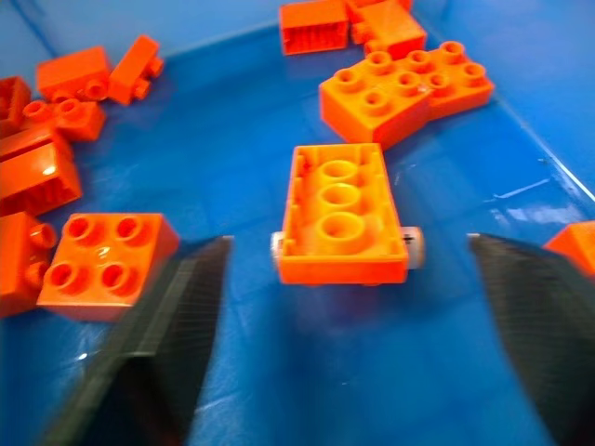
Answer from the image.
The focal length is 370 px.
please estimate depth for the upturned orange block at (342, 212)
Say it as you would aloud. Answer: Eleven centimetres.
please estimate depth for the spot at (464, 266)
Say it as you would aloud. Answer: Twelve centimetres.
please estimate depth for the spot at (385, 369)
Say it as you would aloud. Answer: Eleven centimetres.
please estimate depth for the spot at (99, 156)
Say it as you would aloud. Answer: Sixteen centimetres.
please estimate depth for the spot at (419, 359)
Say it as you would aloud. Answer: Eleven centimetres.
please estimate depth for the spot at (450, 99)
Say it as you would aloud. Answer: Fifteen centimetres.
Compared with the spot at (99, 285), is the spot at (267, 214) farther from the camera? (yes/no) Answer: Yes.
